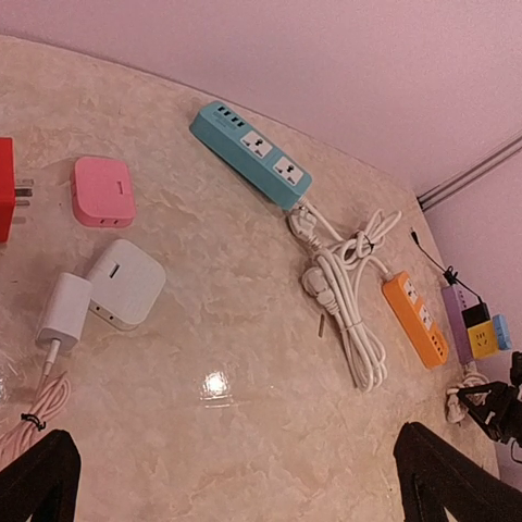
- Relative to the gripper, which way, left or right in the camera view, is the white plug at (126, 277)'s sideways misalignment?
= left
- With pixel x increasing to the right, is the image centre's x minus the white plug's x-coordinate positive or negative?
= positive
